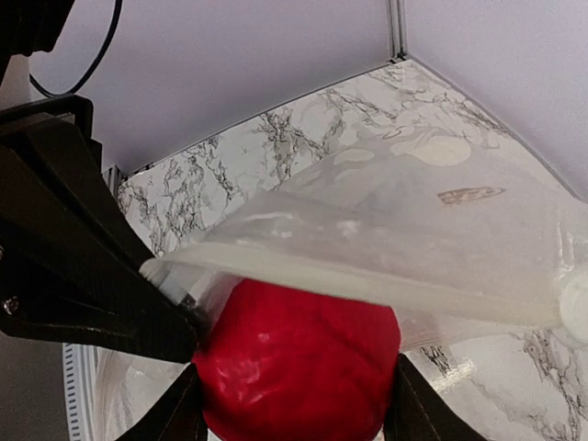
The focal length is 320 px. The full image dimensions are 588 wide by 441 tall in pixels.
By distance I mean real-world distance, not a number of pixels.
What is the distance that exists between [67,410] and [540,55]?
89.2 cm

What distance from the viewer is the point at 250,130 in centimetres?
59.4

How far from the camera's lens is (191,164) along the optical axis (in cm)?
57.9

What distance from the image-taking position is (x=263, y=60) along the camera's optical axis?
2.009ft

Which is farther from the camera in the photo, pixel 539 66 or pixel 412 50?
pixel 412 50

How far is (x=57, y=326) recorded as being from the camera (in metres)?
0.07

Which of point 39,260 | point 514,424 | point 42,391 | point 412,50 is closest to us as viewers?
point 39,260

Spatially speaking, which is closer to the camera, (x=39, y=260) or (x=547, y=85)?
(x=39, y=260)

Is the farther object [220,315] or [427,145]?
[427,145]

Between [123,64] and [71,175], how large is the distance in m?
0.58

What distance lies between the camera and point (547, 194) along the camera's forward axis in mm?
354

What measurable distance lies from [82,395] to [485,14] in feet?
2.89

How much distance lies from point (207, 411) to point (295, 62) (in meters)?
0.69

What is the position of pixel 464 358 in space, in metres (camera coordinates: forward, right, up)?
(0.284, 0.193, -0.152)

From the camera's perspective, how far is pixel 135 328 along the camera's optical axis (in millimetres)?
73

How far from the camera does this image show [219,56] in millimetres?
573

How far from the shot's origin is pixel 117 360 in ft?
1.25

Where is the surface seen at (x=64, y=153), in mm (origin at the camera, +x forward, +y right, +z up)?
(76, -65, 19)

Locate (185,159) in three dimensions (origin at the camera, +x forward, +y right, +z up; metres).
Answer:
(0.596, -0.200, 0.115)

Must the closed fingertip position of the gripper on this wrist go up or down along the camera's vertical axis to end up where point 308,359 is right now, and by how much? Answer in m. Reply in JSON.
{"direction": "up", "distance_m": 0.017}

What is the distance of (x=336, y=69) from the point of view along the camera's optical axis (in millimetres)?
684

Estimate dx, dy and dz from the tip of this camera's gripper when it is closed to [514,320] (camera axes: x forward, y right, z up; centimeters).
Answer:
(18.6, 25.5, -6.3)

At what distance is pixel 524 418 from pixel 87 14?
0.86 meters

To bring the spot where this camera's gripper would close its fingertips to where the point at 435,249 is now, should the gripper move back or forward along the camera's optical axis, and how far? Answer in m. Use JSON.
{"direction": "forward", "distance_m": 0.255}

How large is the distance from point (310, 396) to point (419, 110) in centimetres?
55.2

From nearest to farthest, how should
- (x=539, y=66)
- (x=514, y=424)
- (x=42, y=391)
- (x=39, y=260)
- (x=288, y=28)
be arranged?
(x=39, y=260)
(x=514, y=424)
(x=539, y=66)
(x=42, y=391)
(x=288, y=28)

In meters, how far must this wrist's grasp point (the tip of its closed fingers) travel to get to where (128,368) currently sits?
0.39
